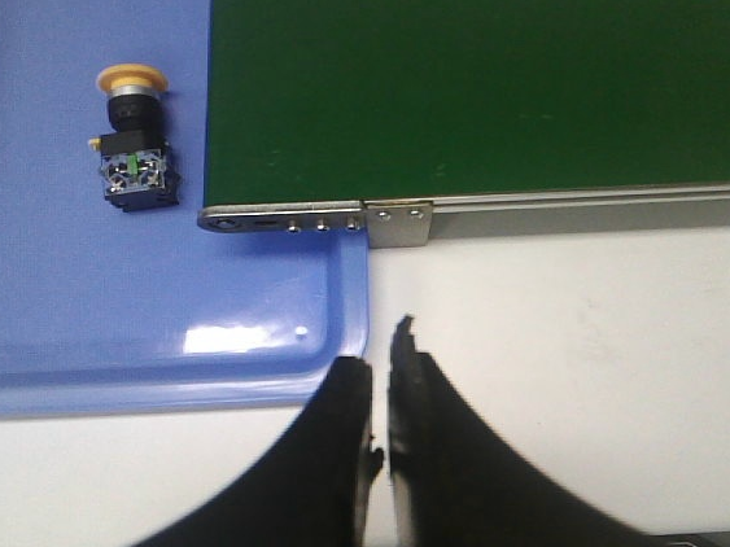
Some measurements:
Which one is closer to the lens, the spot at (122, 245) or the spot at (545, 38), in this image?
spot at (545, 38)
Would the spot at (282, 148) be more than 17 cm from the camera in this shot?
Yes
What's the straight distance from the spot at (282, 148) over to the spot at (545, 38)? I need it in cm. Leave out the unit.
14.3
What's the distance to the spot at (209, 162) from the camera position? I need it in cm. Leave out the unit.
30.8
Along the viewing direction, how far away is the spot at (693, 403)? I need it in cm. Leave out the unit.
33.3
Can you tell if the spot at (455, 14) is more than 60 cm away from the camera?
No
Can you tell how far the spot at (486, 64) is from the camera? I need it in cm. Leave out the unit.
31.3
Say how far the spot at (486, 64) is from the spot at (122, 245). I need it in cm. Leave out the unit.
22.3
